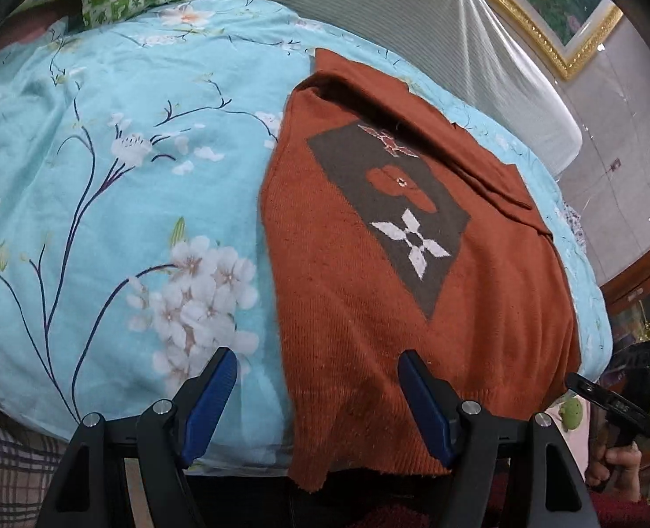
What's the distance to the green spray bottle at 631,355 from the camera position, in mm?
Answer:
No green spray bottle in view.
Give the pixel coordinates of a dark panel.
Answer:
393,205
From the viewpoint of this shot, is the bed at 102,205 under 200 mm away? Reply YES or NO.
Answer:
YES.
